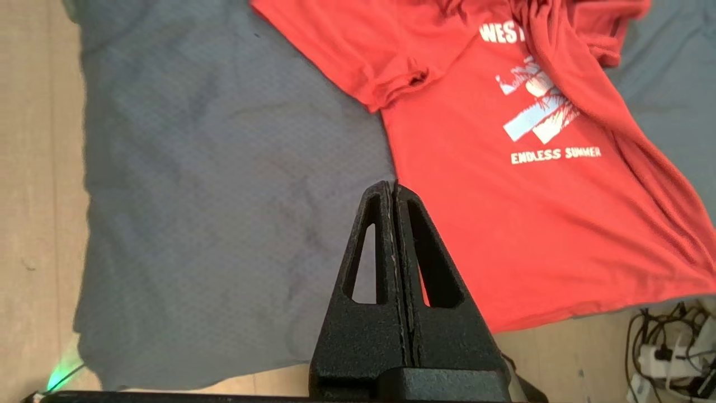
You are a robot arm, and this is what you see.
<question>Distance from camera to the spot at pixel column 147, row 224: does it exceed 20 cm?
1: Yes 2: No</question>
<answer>1</answer>
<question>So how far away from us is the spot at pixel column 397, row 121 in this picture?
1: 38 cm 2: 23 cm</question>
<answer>1</answer>
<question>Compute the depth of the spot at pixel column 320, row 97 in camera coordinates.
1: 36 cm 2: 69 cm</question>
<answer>1</answer>
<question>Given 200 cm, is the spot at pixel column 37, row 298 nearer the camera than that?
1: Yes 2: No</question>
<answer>1</answer>
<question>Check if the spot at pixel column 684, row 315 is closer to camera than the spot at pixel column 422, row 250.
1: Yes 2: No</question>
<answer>2</answer>
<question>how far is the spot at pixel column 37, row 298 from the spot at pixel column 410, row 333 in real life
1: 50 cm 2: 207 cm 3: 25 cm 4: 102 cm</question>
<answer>4</answer>
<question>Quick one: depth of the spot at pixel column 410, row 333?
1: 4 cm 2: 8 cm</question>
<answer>2</answer>
